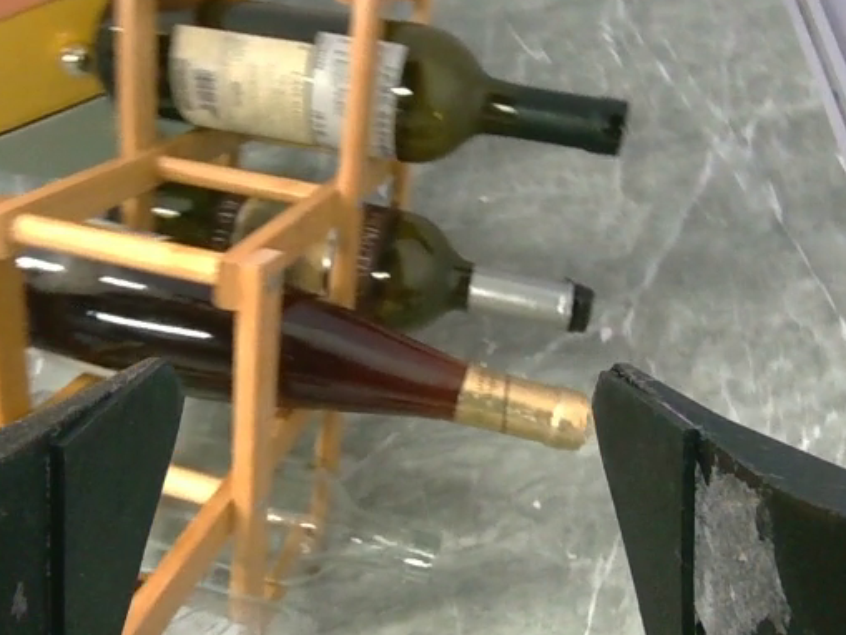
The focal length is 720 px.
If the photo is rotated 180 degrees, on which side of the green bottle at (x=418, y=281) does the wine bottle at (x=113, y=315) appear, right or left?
right
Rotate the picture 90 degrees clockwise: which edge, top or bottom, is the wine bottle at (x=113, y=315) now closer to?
top
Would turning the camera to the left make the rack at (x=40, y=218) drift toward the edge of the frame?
no
